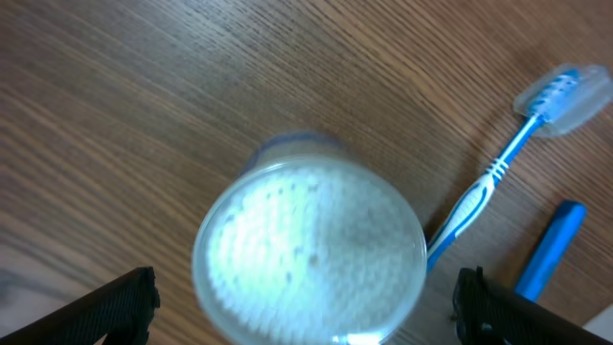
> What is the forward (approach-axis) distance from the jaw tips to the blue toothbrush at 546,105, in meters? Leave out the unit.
0.088
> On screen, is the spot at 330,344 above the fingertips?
no
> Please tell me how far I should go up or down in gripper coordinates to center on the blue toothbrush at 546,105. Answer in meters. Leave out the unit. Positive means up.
0.034
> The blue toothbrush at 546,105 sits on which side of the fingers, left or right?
right
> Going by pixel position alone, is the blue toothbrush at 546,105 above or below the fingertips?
above
